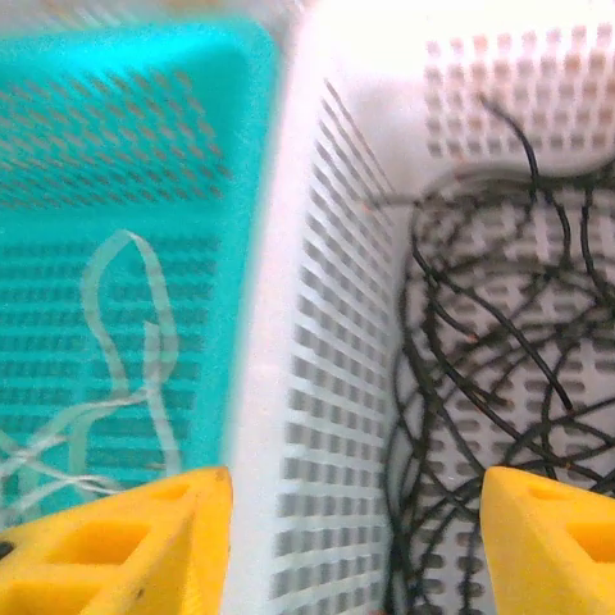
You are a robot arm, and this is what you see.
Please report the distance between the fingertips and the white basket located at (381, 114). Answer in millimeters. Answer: It's 189 millimeters.
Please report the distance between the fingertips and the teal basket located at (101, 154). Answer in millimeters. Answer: It's 252 millimeters.
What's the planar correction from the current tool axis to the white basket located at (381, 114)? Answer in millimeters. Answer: It's 11 millimeters to the right and 49 millimeters up.
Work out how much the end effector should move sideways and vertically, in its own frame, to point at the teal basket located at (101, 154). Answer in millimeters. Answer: To center the teal basket located at (101, 154) on the tool axis, the gripper moves 138 millimeters to the left and 27 millimeters up.
